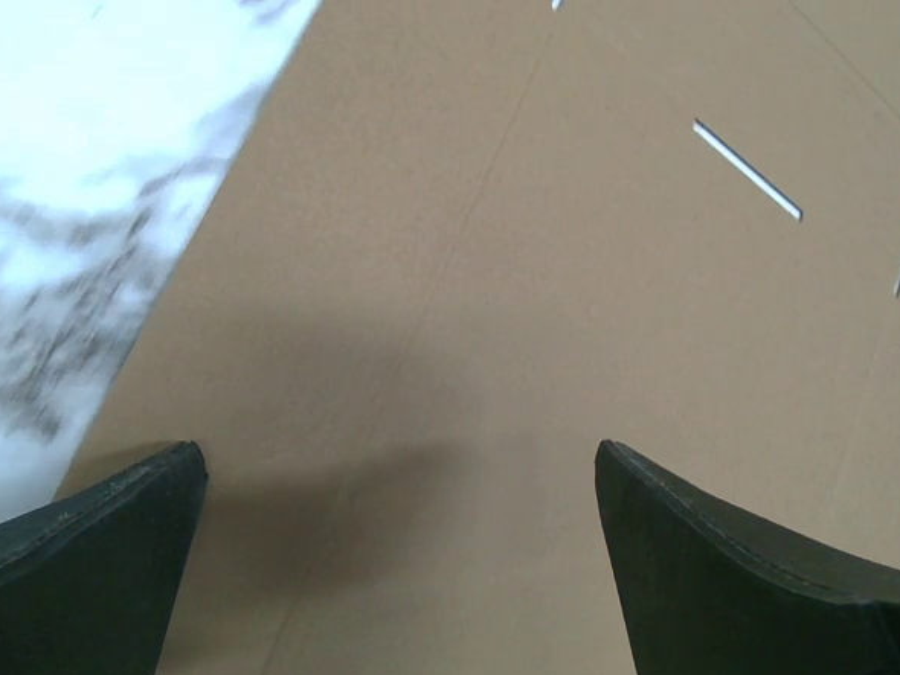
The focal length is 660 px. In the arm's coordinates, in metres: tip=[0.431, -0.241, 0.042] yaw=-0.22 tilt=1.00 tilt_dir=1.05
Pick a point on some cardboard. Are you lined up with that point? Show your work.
Cardboard: pixel (491, 282)
Where the gripper would land if it went straight down: (362, 451)
Gap right in the image: about 0.038 m
Gap up in the image: about 0.046 m
Image right, in the arm's axes = (cos(yaw), sin(yaw)) = (cos(-0.22), sin(-0.22)) = (0.976, -0.218)
Image up, in the arm's axes = (-sin(yaw), cos(yaw)) = (0.218, 0.976)
Move = gap right * image right + gap up * image up = 0.038 * (0.976, -0.218) + 0.046 * (0.218, 0.976) = (0.047, 0.037) m
Target = tip + move = (0.431, -0.241) + (0.047, 0.037) = (0.478, -0.204) m
Distance to move = sqrt(0.047^2 + 0.037^2) = 0.060 m
Lined up (within 0.02 m)? 0.060 >= 0.02, so no
